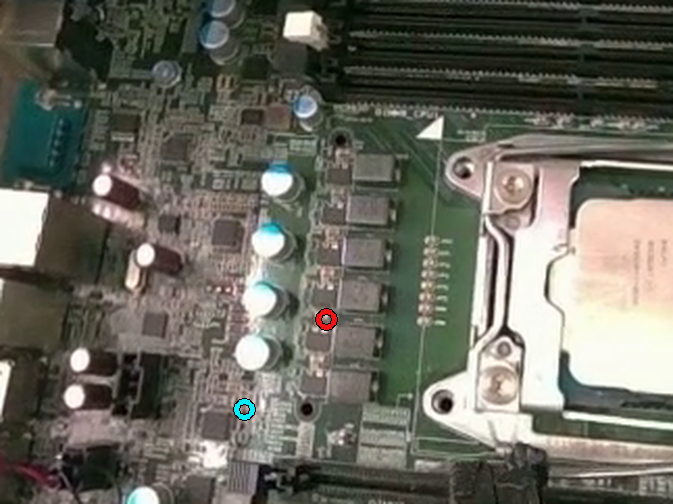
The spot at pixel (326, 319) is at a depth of 204 mm.
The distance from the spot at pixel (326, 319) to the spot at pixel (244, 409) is 29 mm.
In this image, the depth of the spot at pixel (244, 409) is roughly 206 mm.
